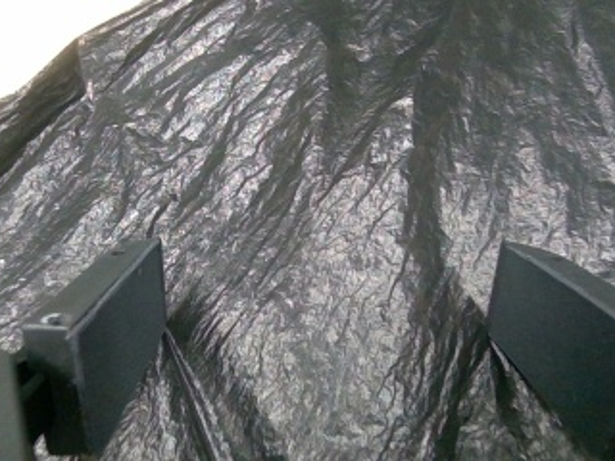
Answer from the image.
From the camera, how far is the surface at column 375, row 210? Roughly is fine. Approx. 0.12 m
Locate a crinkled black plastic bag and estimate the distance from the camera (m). column 341, row 193, 0.13 m
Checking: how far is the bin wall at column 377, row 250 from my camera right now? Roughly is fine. I can't see the bin wall here.
